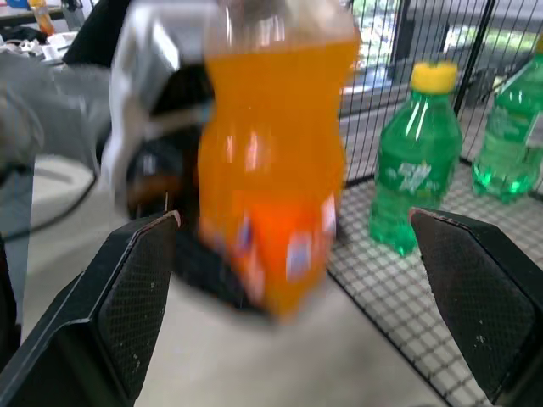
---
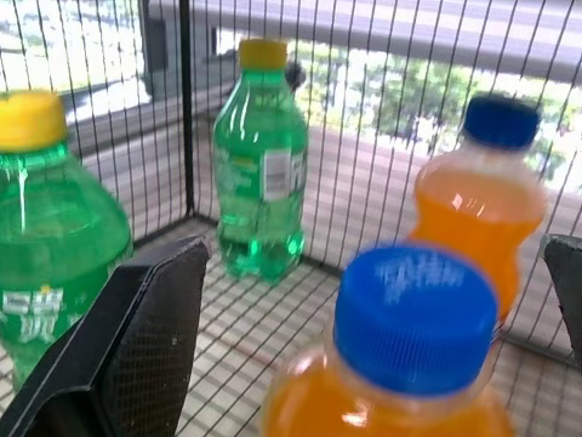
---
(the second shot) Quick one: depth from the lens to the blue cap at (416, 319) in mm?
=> 89 millimeters
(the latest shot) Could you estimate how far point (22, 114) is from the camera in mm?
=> 170 millimeters
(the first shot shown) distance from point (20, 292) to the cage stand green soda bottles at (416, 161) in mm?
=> 343 millimeters
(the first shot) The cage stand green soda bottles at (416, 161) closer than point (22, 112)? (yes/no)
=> No
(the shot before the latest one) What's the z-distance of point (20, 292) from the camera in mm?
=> 283 millimeters
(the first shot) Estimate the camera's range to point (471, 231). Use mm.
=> 75 millimeters
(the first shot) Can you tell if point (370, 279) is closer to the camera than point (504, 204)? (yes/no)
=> Yes
